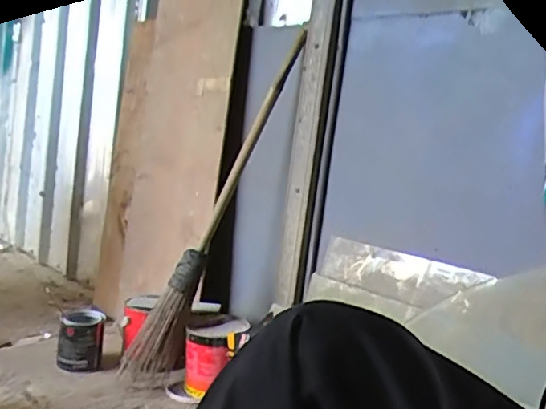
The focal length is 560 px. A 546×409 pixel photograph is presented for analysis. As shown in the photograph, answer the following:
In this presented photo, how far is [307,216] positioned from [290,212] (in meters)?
0.05

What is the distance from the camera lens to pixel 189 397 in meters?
1.26

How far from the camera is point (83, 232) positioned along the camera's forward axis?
2.10 m

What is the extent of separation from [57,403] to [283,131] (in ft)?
2.63

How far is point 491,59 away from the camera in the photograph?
1095 millimetres

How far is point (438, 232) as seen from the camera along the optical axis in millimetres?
1155

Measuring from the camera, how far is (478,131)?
1.12 metres

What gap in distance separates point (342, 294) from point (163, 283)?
0.67 meters

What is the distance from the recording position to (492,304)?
1.03m

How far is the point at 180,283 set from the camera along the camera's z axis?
1.29 m

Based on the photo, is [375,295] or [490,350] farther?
[375,295]

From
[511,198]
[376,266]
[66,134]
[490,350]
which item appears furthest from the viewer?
[66,134]

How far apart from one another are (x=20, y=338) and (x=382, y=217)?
3.475 feet

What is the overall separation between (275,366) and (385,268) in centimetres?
83.1

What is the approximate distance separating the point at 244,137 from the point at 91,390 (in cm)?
70.2

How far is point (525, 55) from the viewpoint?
3.561 feet

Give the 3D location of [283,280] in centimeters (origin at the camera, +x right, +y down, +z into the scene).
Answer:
(2.6, 18.3, 134.1)

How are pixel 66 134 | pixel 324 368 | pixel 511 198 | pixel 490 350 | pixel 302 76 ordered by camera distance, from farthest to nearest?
pixel 66 134, pixel 302 76, pixel 511 198, pixel 490 350, pixel 324 368

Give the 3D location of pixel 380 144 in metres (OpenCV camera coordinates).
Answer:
(0.235, -0.131, 1.219)

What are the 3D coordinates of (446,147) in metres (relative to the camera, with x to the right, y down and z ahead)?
(0.357, -0.119, 1.147)

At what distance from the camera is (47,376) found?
131.5cm

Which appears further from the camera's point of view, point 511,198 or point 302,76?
point 302,76
